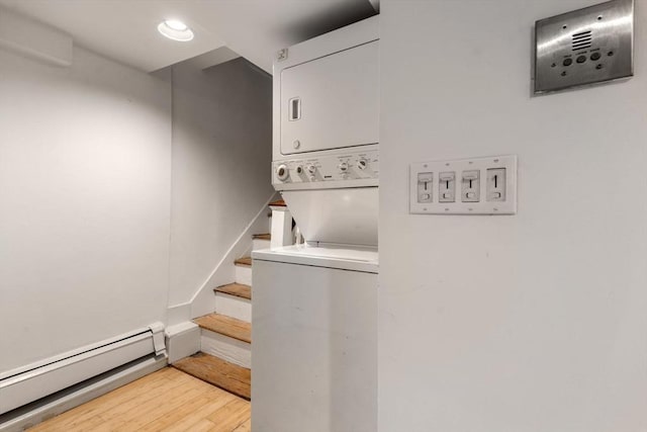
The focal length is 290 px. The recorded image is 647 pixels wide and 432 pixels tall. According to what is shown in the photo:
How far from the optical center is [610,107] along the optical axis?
56cm

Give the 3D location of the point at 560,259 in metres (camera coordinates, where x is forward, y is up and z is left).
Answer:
(0.60, -0.09, -0.50)

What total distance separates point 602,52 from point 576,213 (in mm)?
314

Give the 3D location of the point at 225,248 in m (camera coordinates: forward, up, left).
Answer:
(2.55, -0.29, 0.87)

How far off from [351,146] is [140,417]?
1814mm

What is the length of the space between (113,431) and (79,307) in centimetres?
71

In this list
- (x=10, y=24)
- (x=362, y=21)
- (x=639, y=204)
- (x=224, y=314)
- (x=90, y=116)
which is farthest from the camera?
(x=224, y=314)

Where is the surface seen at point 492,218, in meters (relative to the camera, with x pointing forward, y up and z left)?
(0.66, 0.00, -0.39)

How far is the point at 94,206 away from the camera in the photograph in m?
1.74

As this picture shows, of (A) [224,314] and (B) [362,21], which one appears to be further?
(A) [224,314]

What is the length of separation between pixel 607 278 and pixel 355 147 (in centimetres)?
86

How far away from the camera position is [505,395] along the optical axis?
2.14 feet

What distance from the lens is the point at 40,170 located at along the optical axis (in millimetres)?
1532

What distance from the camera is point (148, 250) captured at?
201 cm

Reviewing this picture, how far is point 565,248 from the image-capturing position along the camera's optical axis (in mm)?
593

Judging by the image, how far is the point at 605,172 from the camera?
0.56 m

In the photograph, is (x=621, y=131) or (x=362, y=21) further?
(x=362, y=21)

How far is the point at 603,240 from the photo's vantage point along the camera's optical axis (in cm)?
56

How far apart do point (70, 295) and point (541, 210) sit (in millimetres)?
2249

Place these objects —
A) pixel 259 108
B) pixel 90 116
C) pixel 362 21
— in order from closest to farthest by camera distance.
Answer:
1. pixel 362 21
2. pixel 90 116
3. pixel 259 108

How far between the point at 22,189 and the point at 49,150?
0.80 feet

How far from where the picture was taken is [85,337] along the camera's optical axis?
1705mm
